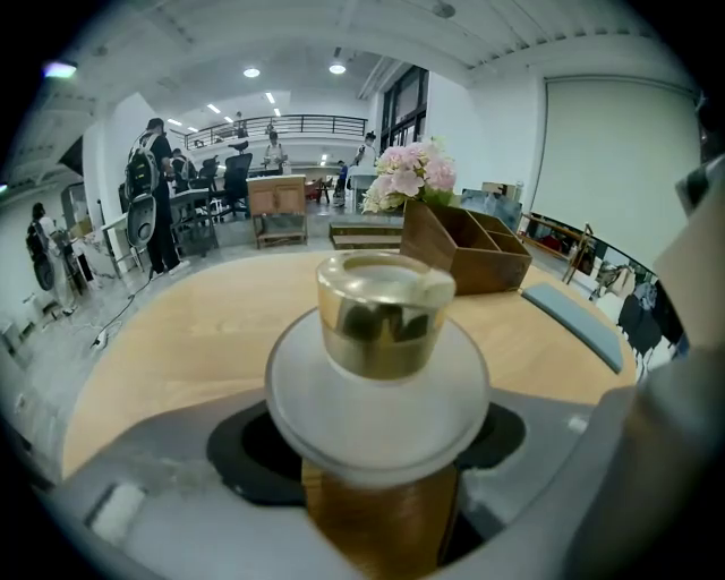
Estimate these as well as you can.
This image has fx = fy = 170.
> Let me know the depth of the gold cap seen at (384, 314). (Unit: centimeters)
Somewhere near 6.9 cm.
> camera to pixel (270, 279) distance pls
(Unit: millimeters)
It's 237 mm away.
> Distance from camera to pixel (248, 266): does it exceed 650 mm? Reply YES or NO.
NO.
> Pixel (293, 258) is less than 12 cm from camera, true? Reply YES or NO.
NO.
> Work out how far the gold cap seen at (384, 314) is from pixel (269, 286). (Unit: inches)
approx 8.3 in
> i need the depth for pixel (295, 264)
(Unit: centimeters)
Close to 28.4 cm.
